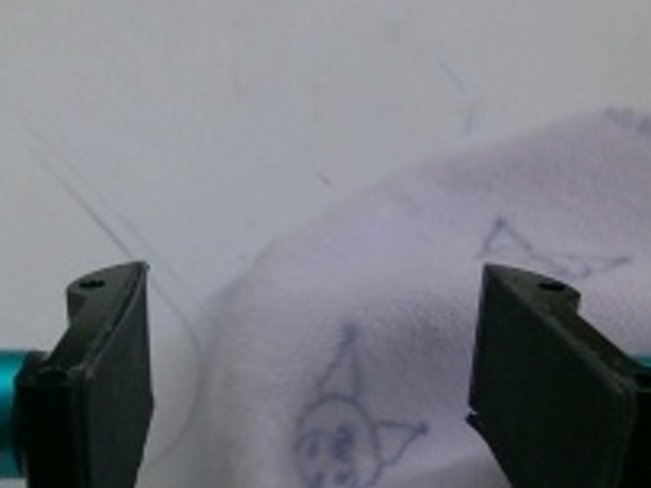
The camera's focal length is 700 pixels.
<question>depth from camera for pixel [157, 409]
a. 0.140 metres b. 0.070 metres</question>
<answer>a</answer>
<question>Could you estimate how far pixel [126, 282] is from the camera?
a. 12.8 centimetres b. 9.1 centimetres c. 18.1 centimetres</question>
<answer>b</answer>
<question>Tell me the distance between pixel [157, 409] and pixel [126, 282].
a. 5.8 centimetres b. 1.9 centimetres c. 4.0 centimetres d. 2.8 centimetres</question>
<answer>a</answer>
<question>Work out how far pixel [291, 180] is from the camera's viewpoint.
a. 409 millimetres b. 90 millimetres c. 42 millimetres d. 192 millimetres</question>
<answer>d</answer>
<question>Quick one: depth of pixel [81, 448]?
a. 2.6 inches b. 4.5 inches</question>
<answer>a</answer>
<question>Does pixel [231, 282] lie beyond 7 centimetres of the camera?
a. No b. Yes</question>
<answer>b</answer>
